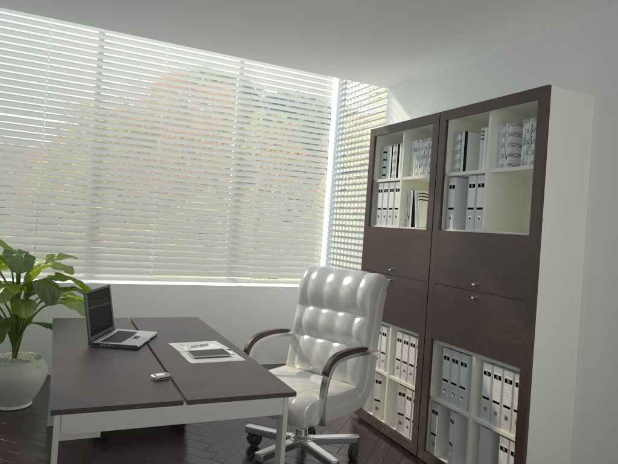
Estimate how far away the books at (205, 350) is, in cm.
296.6
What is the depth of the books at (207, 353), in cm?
287.9
